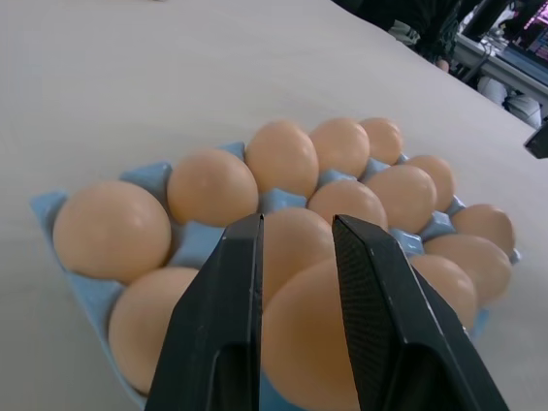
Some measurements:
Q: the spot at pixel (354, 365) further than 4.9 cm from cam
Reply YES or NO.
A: YES
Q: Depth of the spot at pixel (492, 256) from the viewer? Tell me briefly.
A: Roughly 20.1 cm.
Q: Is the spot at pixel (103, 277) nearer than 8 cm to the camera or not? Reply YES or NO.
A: NO
